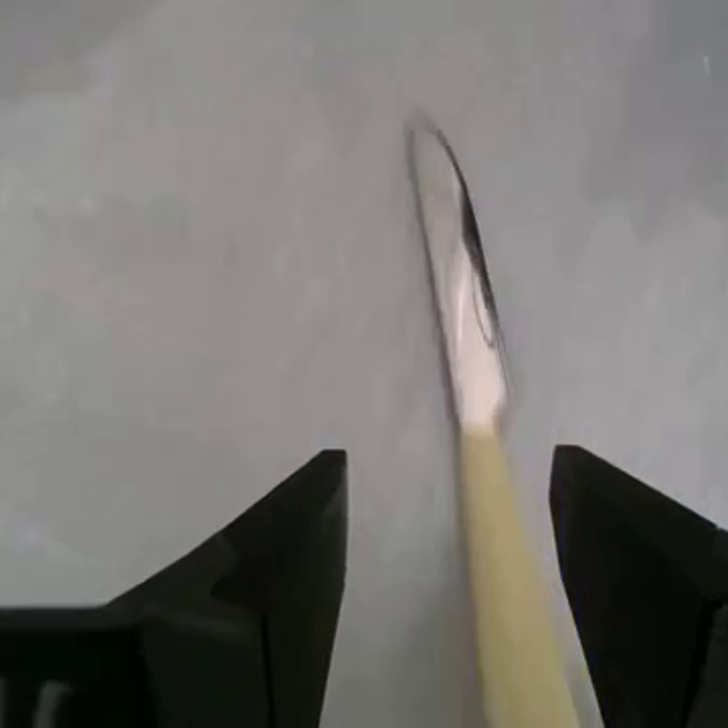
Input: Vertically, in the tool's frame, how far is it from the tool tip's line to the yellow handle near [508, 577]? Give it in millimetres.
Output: down 47 millimeters
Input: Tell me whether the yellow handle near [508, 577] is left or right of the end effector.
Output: right
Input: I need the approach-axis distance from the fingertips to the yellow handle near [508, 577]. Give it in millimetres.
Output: 34 millimeters
